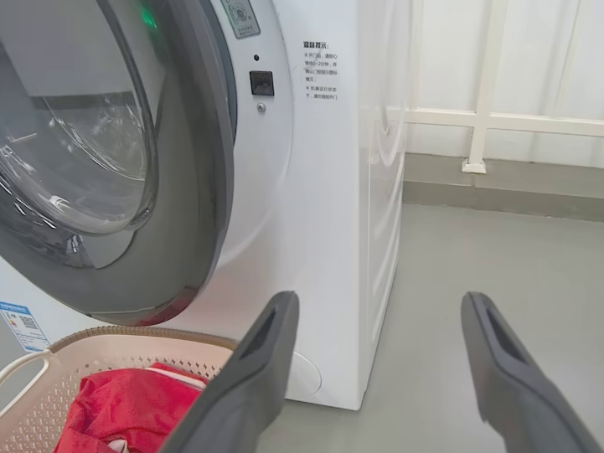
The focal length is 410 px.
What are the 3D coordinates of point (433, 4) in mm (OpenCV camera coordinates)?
(334, -569, 1019)

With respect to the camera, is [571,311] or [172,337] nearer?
[172,337]

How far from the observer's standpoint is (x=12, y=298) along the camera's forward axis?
671 millimetres

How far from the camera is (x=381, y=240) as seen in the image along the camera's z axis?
22.39 inches

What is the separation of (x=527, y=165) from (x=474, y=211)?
0.927 feet

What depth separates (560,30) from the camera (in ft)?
3.186

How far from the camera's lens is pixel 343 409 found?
58.6cm

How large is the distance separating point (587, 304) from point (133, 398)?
0.778 meters

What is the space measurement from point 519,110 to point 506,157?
15.5cm

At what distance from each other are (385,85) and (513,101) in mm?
822

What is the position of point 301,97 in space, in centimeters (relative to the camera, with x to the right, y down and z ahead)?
(0.0, -11.4, 36.9)

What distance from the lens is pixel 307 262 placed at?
1.498 feet

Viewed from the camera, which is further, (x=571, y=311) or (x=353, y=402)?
(x=571, y=311)

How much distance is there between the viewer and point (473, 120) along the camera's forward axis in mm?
1034

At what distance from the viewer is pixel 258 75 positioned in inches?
15.38

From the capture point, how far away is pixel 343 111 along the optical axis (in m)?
0.362

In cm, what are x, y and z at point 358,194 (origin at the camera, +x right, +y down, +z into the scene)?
(5.5, -3.1, 39.8)

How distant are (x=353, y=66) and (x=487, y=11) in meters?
0.868

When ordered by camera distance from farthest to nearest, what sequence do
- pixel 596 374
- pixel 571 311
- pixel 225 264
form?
pixel 571 311 → pixel 596 374 → pixel 225 264

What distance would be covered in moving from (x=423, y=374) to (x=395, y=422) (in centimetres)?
9.7

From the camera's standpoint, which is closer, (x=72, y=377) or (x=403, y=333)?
(x=72, y=377)

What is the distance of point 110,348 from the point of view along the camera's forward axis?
0.608m

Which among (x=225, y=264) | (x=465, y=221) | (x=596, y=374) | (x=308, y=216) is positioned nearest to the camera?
(x=308, y=216)
